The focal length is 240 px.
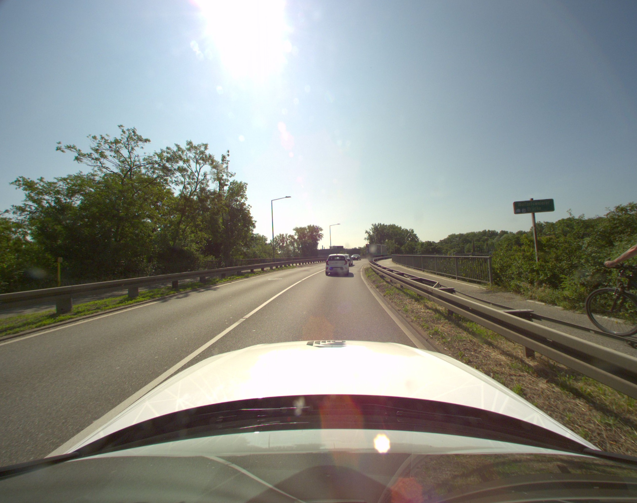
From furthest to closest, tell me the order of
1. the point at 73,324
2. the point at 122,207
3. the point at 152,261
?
1. the point at 152,261
2. the point at 122,207
3. the point at 73,324

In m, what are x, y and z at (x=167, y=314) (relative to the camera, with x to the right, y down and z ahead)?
(-3.87, 1.59, 5.93)

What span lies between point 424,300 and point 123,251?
46.3ft

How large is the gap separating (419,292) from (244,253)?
27.0 metres

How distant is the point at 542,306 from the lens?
205 inches

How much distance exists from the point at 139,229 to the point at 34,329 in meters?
9.74

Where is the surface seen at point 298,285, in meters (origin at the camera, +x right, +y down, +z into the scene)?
(-1.14, 1.63, 11.30)

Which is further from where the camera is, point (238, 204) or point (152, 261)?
point (238, 204)

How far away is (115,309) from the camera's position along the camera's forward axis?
645cm

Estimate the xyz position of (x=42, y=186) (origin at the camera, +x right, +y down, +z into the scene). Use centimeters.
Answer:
(-1438, -322, 1224)

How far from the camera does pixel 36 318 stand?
206 inches

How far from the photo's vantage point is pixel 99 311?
6.19 m

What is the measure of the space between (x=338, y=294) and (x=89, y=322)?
6.59 metres

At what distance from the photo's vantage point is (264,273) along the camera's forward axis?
1796 centimetres

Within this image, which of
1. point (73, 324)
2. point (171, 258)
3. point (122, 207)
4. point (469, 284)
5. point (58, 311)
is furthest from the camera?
point (171, 258)

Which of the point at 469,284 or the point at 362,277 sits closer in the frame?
the point at 469,284

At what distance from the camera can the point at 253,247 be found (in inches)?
1305

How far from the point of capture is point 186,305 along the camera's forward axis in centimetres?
693

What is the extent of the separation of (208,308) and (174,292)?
11.1 ft

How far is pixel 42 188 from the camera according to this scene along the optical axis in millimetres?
11869

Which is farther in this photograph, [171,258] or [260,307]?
[171,258]

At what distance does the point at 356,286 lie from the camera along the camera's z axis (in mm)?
10548

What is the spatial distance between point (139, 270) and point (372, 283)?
1245cm
